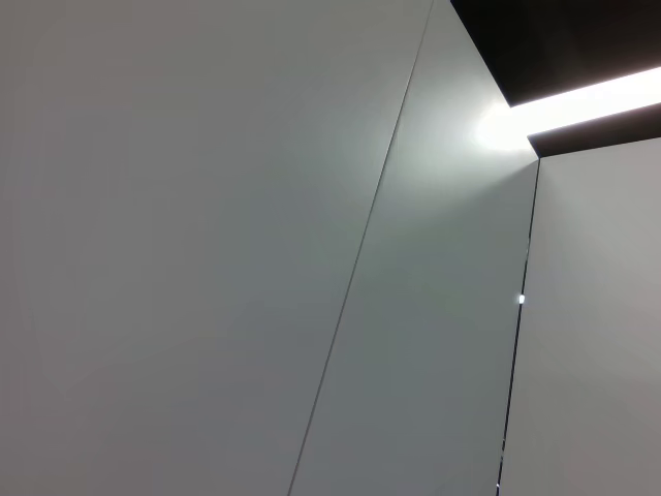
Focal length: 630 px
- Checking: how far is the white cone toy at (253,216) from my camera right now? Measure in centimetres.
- I can't tell, because I don't see any white cone toy.
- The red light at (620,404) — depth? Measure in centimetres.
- I don't see a red light.
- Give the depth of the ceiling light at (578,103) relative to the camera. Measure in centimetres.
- 217.9 cm.
